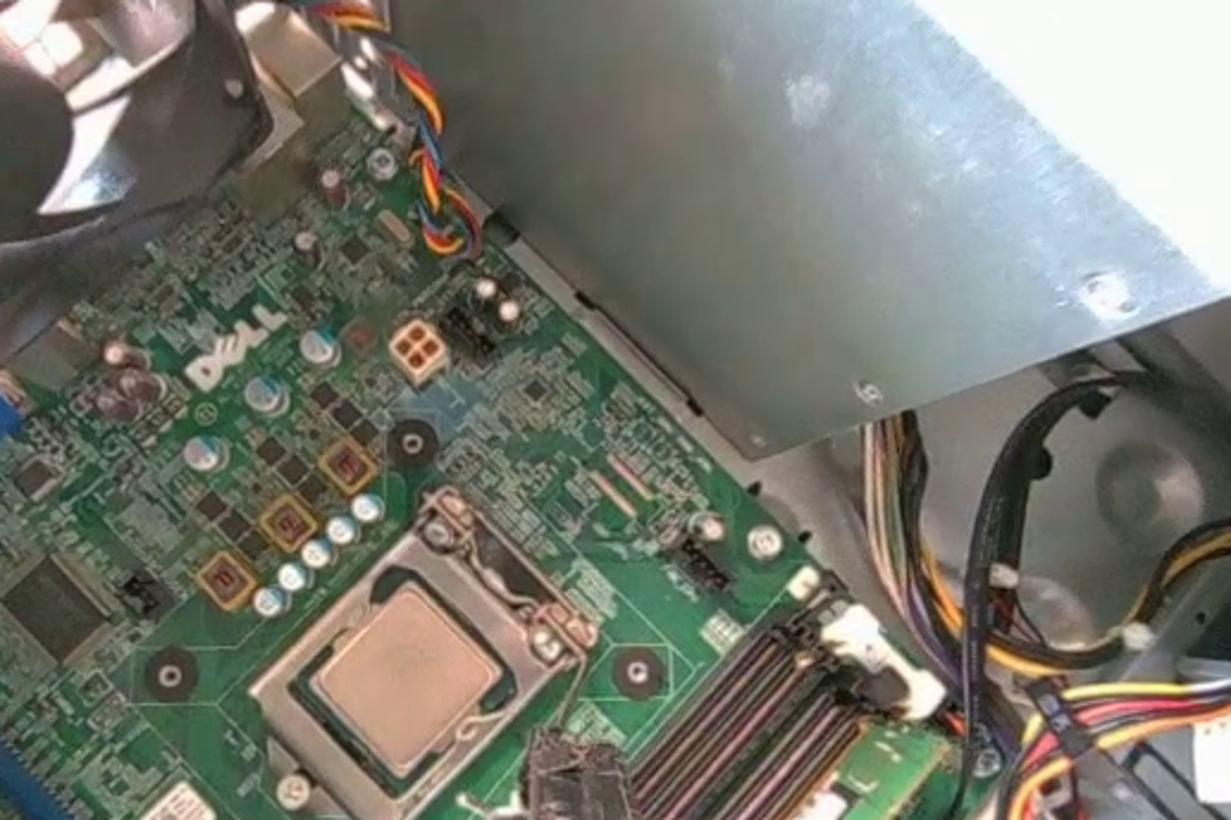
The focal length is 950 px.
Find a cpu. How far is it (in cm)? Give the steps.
Location: (404, 671)
Opposite edges: (352, 731), (462, 625)
Size in pixels = √((462 - 352)² + (731 - 625)²) = 153 px
Physical size ≈ 3.4 cm
Distance from the camera = focal length · physical size / size in pixels = 950 · 3.4 / 153 = 21.1 cm
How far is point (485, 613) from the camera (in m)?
0.22
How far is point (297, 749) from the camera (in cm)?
21.0
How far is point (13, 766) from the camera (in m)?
0.20
